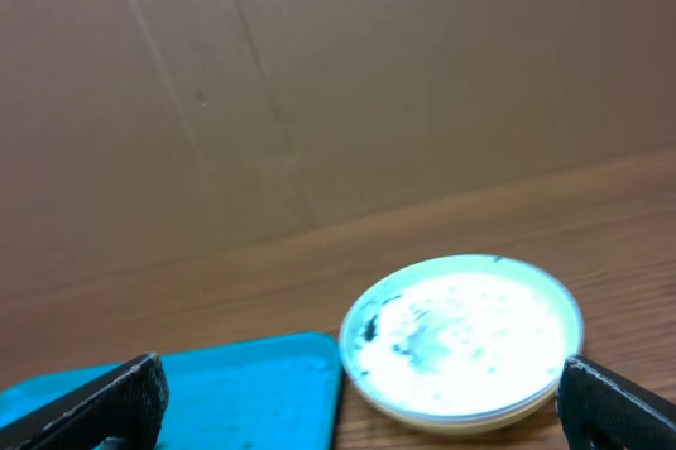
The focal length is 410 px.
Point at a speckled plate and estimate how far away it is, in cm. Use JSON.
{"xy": [460, 336], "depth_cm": 33.5}
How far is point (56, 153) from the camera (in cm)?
63.3
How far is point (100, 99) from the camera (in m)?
0.588
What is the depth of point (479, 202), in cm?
56.8
